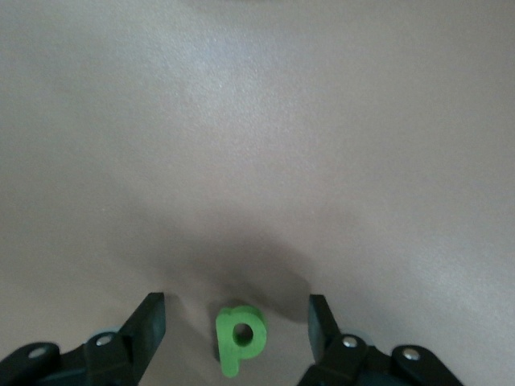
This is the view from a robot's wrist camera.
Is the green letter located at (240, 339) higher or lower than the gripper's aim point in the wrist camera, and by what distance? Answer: down by 0.5 inches
